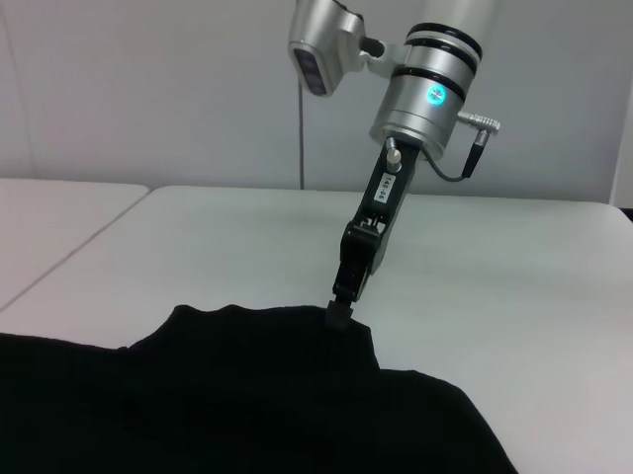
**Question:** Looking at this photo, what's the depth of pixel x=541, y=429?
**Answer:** ~36 cm

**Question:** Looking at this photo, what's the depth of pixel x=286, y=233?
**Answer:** ~65 cm

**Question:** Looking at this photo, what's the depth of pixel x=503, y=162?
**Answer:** ~74 cm

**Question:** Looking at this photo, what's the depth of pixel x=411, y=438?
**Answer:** ~34 cm

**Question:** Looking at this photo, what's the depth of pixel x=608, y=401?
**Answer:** ~39 cm

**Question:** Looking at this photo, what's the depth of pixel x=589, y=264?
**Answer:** ~57 cm

